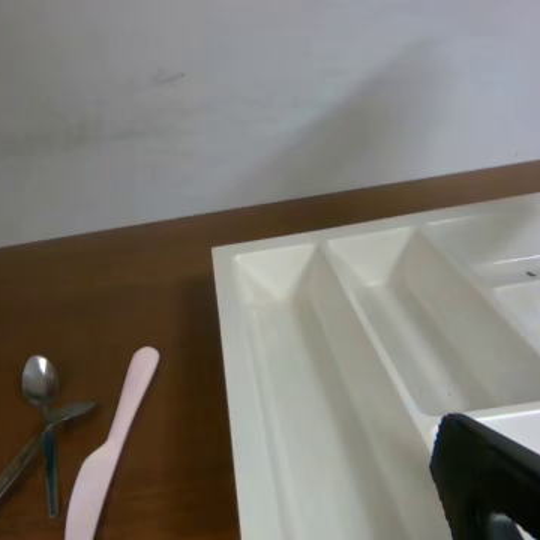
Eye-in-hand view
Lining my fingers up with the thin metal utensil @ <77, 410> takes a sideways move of 9 cm to the left.
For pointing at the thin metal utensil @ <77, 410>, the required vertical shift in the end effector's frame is down.
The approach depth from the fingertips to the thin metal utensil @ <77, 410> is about 20 cm.
